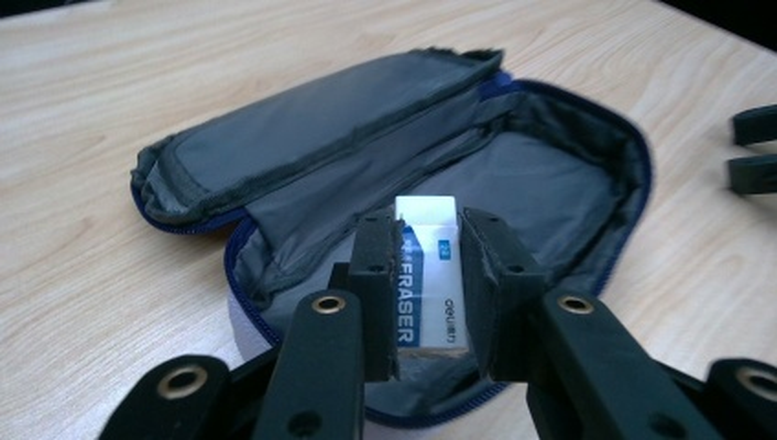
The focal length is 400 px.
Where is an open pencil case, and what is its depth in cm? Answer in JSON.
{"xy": [550, 173], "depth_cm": 23.6}
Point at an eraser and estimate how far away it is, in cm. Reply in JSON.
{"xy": [427, 275], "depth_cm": 9.6}
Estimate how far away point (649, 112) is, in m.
0.303
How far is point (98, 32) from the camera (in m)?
0.309
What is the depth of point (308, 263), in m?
0.193
